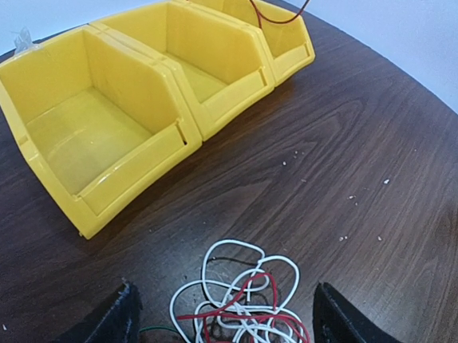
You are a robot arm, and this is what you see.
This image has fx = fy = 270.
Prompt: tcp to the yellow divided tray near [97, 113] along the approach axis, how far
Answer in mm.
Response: 191 mm forward.

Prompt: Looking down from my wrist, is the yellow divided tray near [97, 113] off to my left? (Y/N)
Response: Y.

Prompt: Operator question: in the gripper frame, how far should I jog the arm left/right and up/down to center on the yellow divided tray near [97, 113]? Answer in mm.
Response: 135 mm left and 25 mm up.

